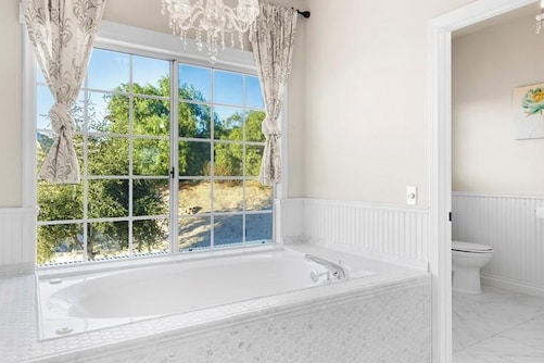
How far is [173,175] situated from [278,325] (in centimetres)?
149

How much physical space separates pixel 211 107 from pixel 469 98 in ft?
9.07

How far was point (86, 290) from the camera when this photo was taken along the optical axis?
2.13m

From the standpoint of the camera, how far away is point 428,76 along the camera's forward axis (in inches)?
86.4

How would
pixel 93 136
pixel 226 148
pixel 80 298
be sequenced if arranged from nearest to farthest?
1. pixel 80 298
2. pixel 93 136
3. pixel 226 148

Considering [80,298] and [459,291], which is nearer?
[80,298]

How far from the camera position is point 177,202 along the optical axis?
2779 millimetres

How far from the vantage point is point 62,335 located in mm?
1376

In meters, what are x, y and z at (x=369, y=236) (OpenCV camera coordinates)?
(0.68, 0.38, 2.60)

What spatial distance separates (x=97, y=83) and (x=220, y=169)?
3.51 feet

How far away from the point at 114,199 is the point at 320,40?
2.02m

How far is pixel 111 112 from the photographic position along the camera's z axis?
2565mm

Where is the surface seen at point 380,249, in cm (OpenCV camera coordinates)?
(73, 46, 253)

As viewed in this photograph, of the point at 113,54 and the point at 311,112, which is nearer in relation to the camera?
the point at 113,54

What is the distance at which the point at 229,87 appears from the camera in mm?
3050

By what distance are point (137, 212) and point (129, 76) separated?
0.96 metres

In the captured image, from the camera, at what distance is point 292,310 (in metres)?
1.69

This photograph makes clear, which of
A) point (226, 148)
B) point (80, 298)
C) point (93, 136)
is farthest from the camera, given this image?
point (226, 148)

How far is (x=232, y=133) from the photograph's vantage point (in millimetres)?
3055

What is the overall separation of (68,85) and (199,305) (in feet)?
5.18

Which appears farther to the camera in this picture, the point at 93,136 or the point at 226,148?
the point at 226,148

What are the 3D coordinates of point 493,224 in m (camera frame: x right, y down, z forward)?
(2.20, 0.42, 3.70)

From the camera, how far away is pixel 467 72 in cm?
392
